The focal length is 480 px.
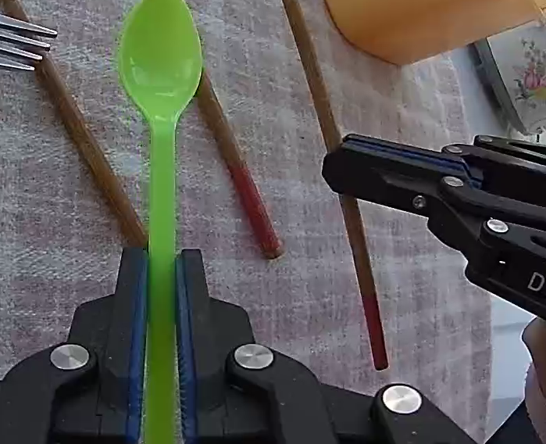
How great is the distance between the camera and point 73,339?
8.4 cm

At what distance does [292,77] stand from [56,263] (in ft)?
0.561

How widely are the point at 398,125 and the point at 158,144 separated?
265 mm

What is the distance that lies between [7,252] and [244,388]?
9.9cm

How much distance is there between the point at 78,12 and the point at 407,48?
25.0 centimetres

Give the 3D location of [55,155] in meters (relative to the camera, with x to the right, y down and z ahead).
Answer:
(-0.075, -0.022, 0.154)

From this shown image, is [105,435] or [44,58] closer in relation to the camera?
[105,435]

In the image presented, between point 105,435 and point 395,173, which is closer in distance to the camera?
point 105,435

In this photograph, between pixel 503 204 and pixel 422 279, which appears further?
pixel 422 279

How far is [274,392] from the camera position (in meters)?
0.077

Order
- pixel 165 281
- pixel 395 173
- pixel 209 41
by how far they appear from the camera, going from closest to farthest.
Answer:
pixel 165 281, pixel 395 173, pixel 209 41

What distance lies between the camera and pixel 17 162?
0.469ft

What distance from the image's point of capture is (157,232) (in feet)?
0.391

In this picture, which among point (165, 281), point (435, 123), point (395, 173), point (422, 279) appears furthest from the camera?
point (435, 123)

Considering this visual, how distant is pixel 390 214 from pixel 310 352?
119 millimetres

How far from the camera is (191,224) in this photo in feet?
0.640

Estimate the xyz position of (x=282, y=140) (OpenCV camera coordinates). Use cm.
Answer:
(0.5, -4.2, 24.7)

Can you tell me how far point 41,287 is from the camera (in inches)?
5.68

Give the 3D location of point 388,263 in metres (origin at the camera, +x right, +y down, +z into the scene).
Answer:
(0.076, 0.028, 0.307)

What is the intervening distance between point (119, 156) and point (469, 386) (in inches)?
14.36

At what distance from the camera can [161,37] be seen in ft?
0.423

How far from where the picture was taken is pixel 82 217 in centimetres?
15.9

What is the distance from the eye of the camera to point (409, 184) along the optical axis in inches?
6.37
